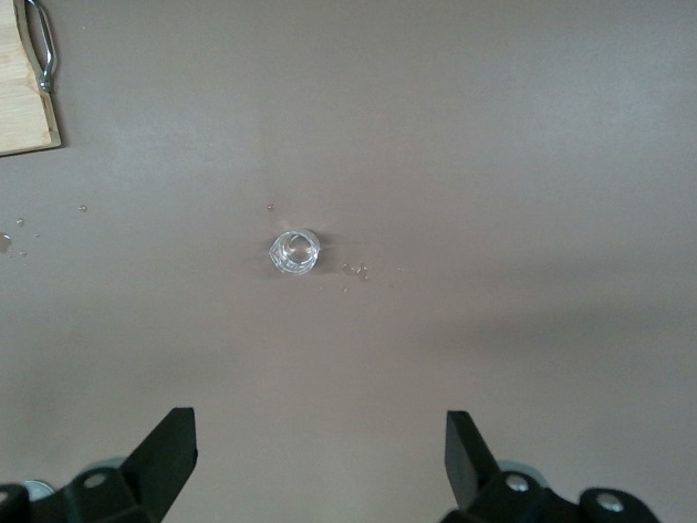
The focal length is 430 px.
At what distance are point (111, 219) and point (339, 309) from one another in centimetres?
30.0

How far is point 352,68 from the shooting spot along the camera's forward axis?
1.591 ft

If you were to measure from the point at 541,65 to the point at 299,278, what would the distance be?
373 mm

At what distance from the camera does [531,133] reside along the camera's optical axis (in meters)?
0.492

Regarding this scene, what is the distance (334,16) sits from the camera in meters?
0.476

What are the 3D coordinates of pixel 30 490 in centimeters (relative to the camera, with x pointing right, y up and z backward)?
(-43.1, -31.1, -57.8)

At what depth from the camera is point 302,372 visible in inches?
21.73

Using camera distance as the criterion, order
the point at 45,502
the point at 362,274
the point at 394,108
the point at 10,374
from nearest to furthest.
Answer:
1. the point at 45,502
2. the point at 394,108
3. the point at 362,274
4. the point at 10,374

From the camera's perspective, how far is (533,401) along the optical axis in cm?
55.2

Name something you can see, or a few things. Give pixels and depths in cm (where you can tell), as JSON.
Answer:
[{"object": "wooden cutting board", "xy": [18, 119], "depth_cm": 48.8}, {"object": "small clear glass", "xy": [295, 252]}]

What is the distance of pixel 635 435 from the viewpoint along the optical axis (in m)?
0.557

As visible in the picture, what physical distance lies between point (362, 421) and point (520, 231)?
0.316 metres

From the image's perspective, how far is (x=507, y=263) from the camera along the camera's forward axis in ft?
1.707

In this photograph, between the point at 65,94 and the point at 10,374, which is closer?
the point at 65,94

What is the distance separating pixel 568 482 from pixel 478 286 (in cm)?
30.6

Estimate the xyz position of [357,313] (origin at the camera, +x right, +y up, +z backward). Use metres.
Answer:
(0.012, -0.065, -0.536)

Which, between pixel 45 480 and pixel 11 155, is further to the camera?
pixel 45 480

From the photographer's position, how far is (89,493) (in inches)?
3.93
